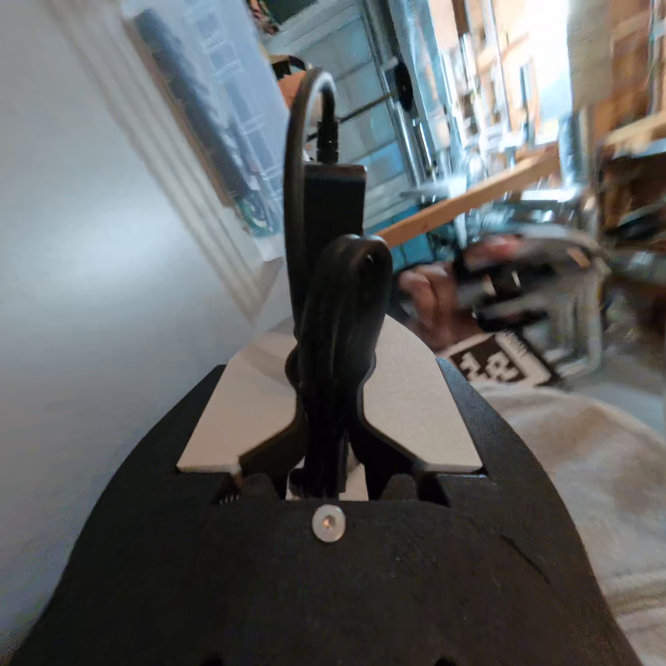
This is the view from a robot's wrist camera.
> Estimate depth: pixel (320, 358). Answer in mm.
80 millimetres
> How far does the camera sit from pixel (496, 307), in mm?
239 millimetres
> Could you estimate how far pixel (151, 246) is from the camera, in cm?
16.9 centimetres
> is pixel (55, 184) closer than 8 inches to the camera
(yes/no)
yes
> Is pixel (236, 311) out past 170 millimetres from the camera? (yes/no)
yes
